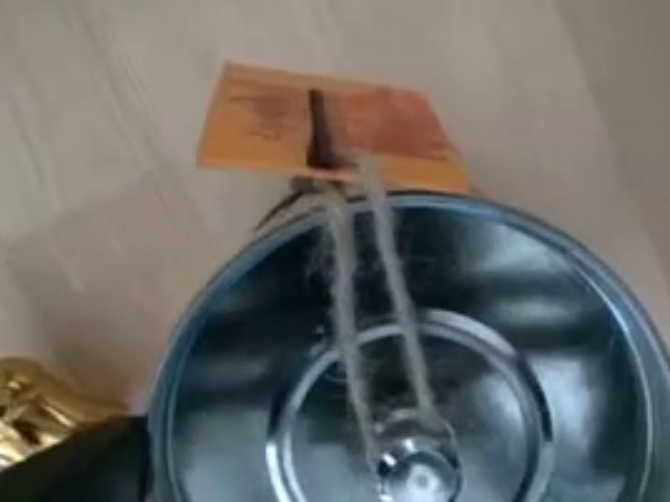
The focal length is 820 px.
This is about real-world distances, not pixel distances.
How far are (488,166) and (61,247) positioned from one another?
0.334ft

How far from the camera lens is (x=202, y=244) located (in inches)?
7.65

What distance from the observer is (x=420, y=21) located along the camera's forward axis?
18.6cm

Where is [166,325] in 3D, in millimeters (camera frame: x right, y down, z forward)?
(-40, 18, 197)

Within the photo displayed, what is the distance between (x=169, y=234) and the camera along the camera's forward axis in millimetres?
194

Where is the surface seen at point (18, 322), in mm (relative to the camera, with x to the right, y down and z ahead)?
(-76, 17, 197)

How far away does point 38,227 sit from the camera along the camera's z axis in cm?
19.4

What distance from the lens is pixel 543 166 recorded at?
0.191m

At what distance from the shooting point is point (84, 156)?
0.627 ft

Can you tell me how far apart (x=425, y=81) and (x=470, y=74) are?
0.034ft

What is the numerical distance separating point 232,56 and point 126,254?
0.170 ft

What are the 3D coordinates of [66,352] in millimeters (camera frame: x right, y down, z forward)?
(-65, 25, 198)

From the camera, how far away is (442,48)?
0.614ft

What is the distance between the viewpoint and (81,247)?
0.194 metres

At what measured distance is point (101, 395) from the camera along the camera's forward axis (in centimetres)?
19.9
